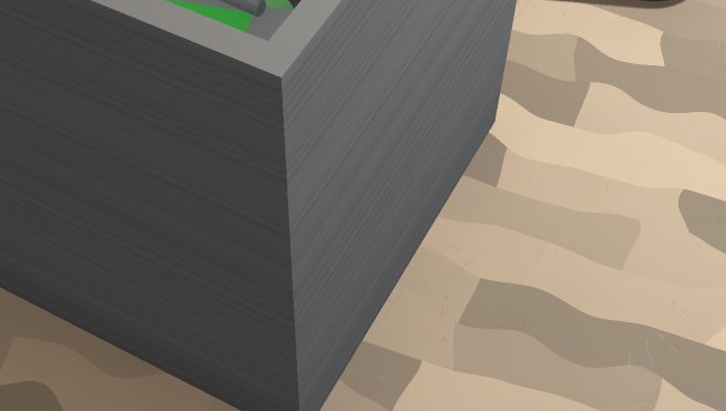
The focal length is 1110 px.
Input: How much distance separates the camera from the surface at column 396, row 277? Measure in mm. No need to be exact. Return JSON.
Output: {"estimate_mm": 501}
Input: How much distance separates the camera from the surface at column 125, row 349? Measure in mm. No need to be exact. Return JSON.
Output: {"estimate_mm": 480}
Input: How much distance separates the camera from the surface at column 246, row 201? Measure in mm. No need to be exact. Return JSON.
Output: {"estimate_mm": 337}
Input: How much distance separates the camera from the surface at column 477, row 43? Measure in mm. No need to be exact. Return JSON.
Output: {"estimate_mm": 463}
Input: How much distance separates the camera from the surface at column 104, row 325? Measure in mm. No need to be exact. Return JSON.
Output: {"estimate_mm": 471}
